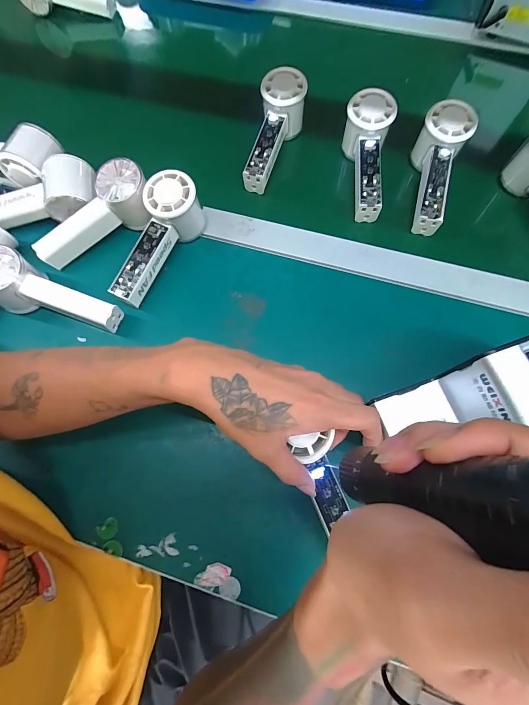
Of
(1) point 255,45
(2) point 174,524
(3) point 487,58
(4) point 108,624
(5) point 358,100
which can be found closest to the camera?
(2) point 174,524

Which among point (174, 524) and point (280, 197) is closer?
point (174, 524)

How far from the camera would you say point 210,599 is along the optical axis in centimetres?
41.9

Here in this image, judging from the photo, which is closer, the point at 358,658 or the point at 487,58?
the point at 358,658

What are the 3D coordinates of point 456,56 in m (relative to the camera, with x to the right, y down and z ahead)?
(0.314, -0.485, 0.535)

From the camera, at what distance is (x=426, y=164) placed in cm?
40.8

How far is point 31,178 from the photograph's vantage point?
40.0 cm

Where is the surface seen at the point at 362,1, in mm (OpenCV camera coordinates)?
(161, -580, 540)

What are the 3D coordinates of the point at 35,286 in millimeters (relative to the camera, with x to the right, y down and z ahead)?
(-239, -69, 342)

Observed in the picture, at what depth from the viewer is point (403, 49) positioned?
1.813ft

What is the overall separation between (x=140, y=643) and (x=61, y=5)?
0.958 meters

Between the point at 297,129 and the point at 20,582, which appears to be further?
the point at 297,129

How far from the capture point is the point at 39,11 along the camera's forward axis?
0.553m

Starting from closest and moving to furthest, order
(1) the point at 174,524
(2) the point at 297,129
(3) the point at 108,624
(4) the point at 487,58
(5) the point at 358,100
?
(1) the point at 174,524
(3) the point at 108,624
(5) the point at 358,100
(2) the point at 297,129
(4) the point at 487,58

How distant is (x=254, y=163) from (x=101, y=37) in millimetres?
466

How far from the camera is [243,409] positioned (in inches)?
8.94

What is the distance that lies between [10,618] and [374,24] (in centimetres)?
84.8

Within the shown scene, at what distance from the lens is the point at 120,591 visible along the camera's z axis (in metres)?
0.362

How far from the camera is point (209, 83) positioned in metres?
0.505

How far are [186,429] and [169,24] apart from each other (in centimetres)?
77.8

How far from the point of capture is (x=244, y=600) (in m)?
0.285

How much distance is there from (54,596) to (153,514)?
0.292 ft

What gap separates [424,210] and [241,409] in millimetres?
319
